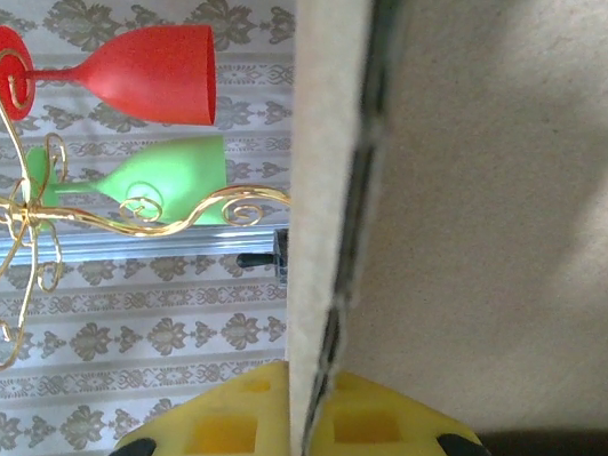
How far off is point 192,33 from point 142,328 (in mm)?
619

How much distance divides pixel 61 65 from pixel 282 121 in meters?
0.271

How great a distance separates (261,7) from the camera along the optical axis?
0.433 meters

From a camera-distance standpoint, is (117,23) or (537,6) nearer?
(537,6)

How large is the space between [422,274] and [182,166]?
0.974ft

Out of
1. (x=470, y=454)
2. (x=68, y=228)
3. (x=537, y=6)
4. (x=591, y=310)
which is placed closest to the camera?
(x=470, y=454)

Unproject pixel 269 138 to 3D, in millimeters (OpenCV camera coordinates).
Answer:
(-50, -127, 633)

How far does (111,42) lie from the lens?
348 millimetres

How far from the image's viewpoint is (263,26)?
0.455 m

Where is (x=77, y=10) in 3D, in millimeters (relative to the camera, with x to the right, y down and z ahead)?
(-217, -208, 411)

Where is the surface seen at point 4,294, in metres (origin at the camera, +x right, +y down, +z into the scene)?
(-0.561, 0.124, 0.812)

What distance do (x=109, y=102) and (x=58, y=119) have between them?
0.240 metres

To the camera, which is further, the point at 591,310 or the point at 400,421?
the point at 591,310

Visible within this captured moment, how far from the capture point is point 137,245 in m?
0.854

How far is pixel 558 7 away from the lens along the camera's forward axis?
8.4 centimetres

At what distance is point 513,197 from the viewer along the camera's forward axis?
0.362 feet

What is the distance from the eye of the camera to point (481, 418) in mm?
168

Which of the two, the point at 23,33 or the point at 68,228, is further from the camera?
the point at 68,228

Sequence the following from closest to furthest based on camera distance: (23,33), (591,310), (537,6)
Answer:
(537,6) < (591,310) < (23,33)

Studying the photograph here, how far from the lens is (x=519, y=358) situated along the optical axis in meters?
0.149

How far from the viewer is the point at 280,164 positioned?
2.283 ft

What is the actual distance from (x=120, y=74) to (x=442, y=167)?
1.032 ft

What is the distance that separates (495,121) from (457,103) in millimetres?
10
